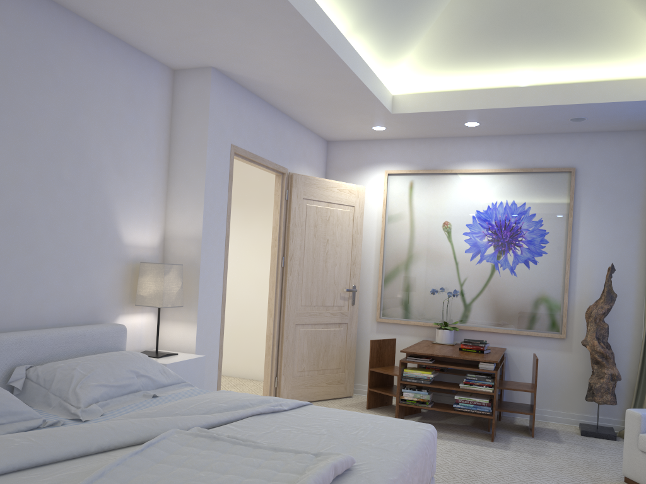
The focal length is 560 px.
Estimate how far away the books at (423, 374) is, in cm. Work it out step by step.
Endpoints: (403, 372), (437, 375)
Physical size ≈ 27.6 cm
Size in the image = √((437 - 403)² + (375 - 372)²) = 34 px
Distance from the camera = focal length × physical size / size in the image = 560 × 27.6 / 34 = 454.6 cm
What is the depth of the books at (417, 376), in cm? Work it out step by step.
Endpoints: (402, 376), (434, 377)
Physical size ≈ 25.7 cm
Size in the image = √((434 - 402)² + (377 - 376)²) = 32 px
Distance from the camera = focal length × physical size / size in the image = 560 × 25.7 / 32 = 449.8 cm
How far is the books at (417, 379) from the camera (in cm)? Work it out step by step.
Endpoints: (401, 378), (432, 380)
Physical size ≈ 24.6 cm
Size in the image = √((432 - 401)² + (380 - 378)²) = 31 px
Distance from the camera = focal length × physical size / size in the image = 560 × 24.6 / 31 = 444.4 cm
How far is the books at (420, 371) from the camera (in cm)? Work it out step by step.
Endpoints: (403, 371), (437, 372)
Physical size ≈ 27.0 cm
Size in the image = √((437 - 403)² + (372 - 371)²) = 34 px
Distance from the camera = focal length × physical size / size in the image = 560 × 27.0 / 34 = 444.7 cm
